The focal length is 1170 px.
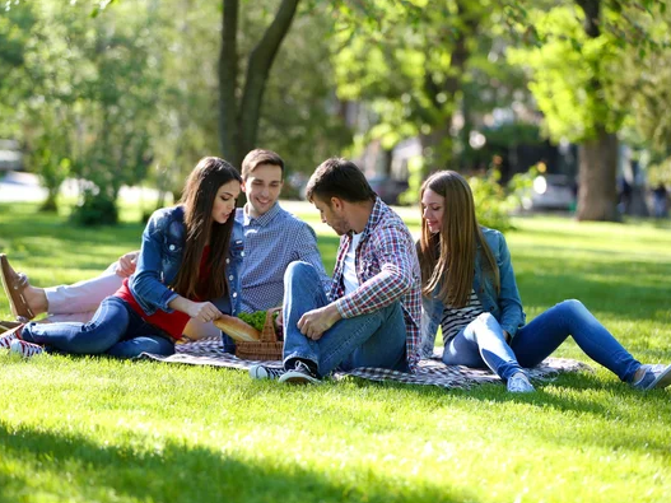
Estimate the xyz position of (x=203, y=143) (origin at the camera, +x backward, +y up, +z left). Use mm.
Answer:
(-39478, 3663, 4482)

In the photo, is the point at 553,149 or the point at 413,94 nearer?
the point at 413,94

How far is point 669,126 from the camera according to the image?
25.3m

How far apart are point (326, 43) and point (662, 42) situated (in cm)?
2758

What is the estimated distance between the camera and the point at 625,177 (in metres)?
59.2

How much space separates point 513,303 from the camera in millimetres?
7362

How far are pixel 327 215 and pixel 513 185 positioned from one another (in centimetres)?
1955

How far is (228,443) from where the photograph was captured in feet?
16.3

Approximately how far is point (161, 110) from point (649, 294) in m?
23.9

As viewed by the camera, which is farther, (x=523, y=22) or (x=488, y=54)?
(x=488, y=54)

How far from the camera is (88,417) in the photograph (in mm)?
5462

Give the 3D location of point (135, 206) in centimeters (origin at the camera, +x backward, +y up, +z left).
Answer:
(-3677, 140, 630)

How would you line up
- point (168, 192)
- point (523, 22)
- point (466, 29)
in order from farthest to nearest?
1. point (168, 192)
2. point (466, 29)
3. point (523, 22)

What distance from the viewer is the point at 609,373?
7.42 metres

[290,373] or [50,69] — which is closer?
[290,373]

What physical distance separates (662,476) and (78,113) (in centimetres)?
2811

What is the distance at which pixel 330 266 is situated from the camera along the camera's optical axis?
621 inches

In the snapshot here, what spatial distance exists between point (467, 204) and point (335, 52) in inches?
1387

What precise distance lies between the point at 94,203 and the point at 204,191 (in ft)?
58.0

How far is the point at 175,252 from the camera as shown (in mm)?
7544

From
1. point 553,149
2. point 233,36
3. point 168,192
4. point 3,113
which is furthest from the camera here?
point 553,149

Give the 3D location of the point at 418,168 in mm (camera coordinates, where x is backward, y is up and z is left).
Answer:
(-39480, 2806, -2806)

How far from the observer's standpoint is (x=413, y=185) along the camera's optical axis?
38.8 m
